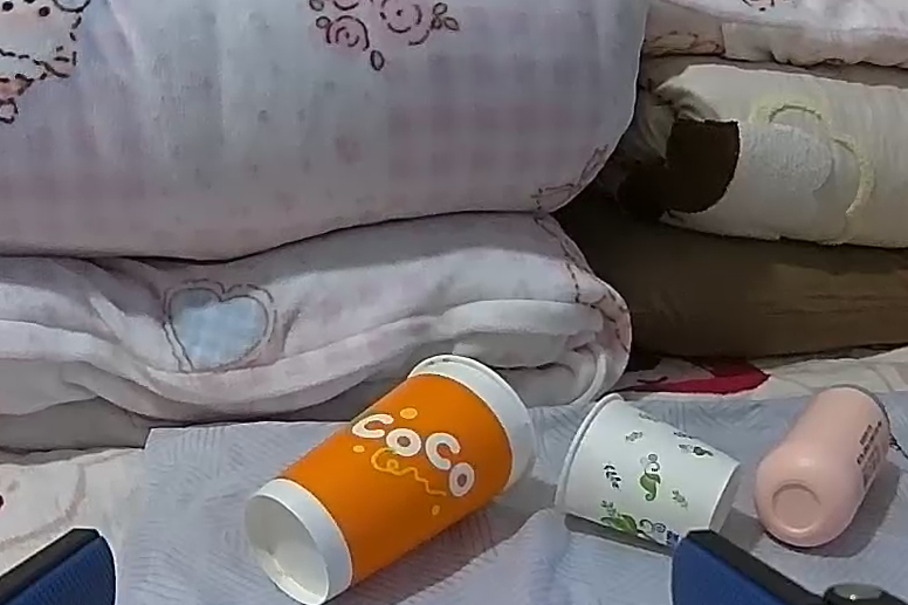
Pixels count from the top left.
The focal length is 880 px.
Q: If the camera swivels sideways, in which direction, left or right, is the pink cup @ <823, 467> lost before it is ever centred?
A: left
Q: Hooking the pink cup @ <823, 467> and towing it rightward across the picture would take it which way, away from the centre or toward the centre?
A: away from the centre
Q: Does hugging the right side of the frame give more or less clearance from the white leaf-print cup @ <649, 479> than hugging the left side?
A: less
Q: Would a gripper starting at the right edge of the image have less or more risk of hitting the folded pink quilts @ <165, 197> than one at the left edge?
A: less
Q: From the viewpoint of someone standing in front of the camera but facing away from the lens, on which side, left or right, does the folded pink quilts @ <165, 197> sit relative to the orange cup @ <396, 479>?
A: left
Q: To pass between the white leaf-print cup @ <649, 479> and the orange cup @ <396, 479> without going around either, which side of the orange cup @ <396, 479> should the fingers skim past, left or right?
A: right
